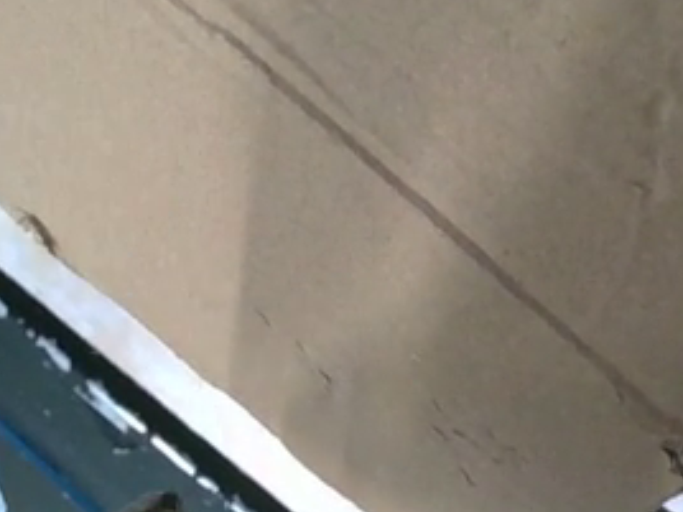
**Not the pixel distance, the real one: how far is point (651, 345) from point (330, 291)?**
It's about 45 mm.

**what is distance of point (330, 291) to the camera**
It's 137 mm away.

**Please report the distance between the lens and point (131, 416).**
Maybe 332 mm.

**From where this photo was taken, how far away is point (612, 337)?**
Approximately 113 mm.

